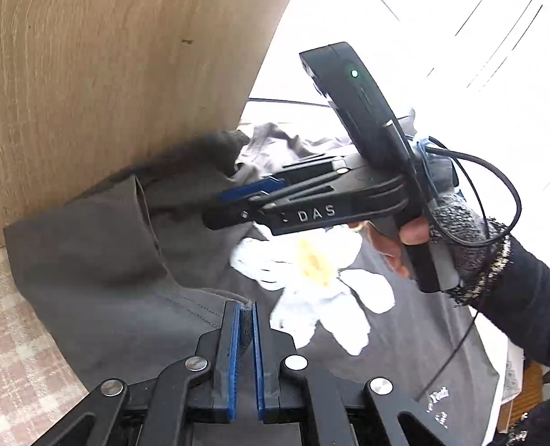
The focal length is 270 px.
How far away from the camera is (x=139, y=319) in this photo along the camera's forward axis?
0.457ft

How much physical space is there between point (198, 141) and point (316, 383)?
8.59 inches

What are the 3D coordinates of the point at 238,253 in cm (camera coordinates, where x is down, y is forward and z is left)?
(2.9, 25.4, 3.4)

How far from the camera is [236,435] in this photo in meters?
0.152

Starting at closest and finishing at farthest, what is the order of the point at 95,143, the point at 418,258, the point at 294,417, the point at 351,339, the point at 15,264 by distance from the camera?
the point at 294,417 < the point at 15,264 < the point at 95,143 < the point at 418,258 < the point at 351,339

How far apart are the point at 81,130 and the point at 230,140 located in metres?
0.136

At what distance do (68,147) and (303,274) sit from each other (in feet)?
0.792

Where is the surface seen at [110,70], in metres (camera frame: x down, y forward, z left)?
(-0.099, 0.130, 0.101)

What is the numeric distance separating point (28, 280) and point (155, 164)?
13.9 centimetres

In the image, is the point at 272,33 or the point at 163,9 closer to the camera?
the point at 163,9

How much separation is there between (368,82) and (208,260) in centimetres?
18.4

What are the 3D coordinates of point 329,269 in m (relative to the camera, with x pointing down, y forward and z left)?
(0.053, 0.302, -0.062)

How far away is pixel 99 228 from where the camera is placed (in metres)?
0.143

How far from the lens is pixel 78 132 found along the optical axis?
0.450 feet

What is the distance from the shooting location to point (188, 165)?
0.230 m

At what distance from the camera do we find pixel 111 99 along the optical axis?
144mm

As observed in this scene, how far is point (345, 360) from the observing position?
9.36 inches

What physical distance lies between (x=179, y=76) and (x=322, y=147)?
325 mm

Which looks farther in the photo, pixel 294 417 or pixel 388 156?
pixel 388 156

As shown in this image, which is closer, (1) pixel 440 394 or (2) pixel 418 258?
(2) pixel 418 258

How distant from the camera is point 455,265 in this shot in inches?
7.02

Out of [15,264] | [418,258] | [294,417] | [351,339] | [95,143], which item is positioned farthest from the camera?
[351,339]

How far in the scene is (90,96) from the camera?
13.1 cm
